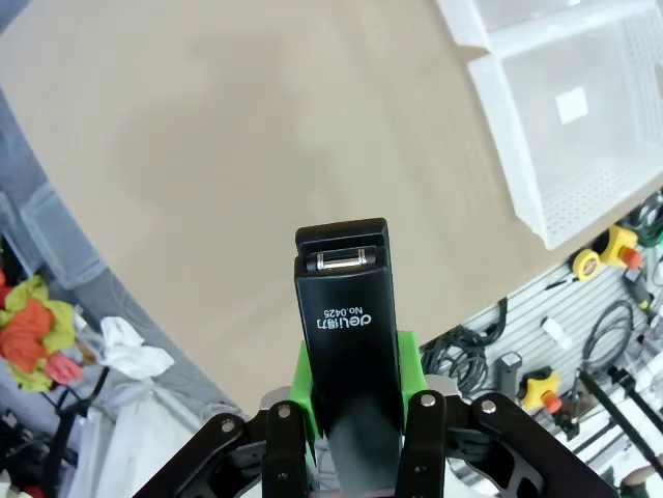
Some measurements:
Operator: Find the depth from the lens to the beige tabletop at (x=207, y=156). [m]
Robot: 0.337 meters
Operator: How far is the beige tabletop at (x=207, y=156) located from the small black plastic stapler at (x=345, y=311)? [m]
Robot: 0.283 meters
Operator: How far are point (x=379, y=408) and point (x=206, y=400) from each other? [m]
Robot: 1.677 meters
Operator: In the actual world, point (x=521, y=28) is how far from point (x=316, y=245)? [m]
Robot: 0.380 meters
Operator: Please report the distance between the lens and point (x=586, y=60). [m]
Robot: 0.342 meters
